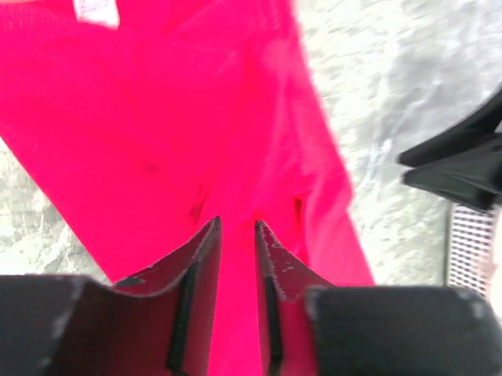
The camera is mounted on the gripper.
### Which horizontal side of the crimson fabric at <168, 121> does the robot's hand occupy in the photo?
Right.

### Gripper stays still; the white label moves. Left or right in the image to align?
Right.

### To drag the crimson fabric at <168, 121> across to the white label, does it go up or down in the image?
Up.

